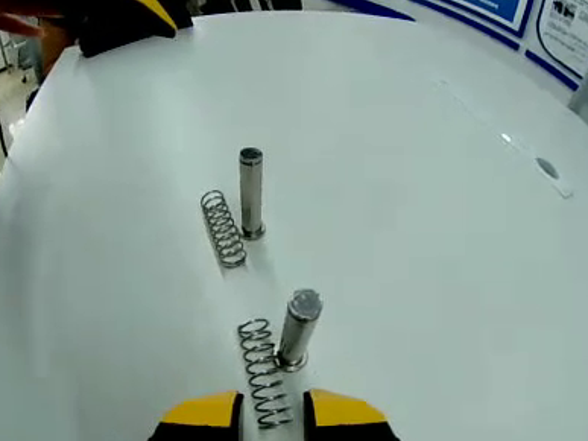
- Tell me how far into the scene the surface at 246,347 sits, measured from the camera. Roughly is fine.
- about 14 cm
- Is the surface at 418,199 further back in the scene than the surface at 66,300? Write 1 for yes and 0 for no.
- 1
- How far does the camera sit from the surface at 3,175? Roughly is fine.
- about 22 cm
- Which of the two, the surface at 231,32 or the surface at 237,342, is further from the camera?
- the surface at 231,32
